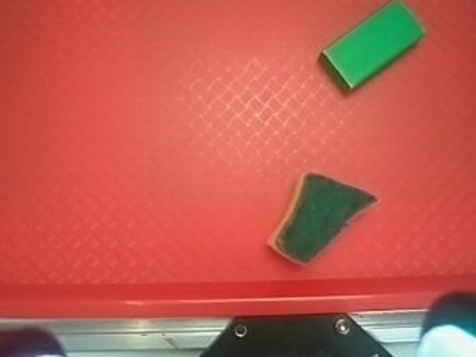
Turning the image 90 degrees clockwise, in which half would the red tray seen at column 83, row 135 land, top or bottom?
Top.
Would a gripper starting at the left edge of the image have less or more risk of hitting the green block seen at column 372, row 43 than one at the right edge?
Less.
